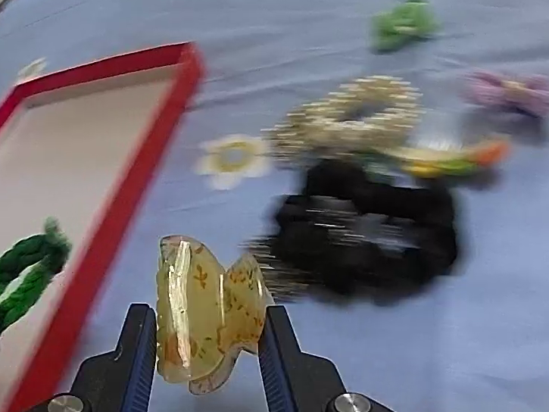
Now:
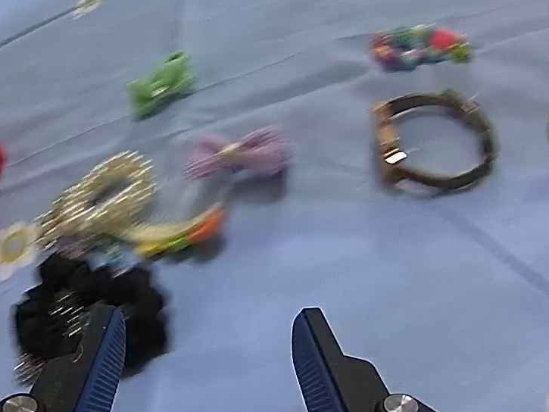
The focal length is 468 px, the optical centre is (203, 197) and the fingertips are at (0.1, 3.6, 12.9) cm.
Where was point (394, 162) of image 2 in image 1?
out of view
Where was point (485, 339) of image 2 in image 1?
out of view
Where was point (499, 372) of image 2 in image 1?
out of view
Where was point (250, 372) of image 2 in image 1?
[546, 296]
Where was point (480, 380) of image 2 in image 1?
out of view
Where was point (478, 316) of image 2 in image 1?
out of view
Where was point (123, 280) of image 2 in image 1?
[418, 190]
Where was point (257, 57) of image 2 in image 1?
[493, 19]
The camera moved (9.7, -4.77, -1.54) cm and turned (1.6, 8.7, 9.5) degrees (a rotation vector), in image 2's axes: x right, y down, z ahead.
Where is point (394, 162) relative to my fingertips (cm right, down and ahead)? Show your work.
Same point in image 1: out of view, so can't triangulate
Depth by eye ≈ 19.7 cm
Right of the camera ≈ 8.6 cm
Down from the camera ≈ -1.6 cm
Offset = (right, down, depth) − fingertips = (8.6, -1.6, 19.7) − (0.1, 3.6, 12.9) = (8.5, -5.2, 6.8) cm
Between the fingers? no
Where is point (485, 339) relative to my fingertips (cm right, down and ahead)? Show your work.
Same point in image 1: out of view, so can't triangulate
Depth by eye ≈ 14.5 cm
Right of the camera ≈ 10.5 cm
Down from the camera ≈ 5.3 cm
Offset = (right, down, depth) − fingertips = (10.5, 5.3, 14.5) − (0.1, 3.6, 12.9) = (10.4, 1.7, 1.6) cm
Between the fingers? no
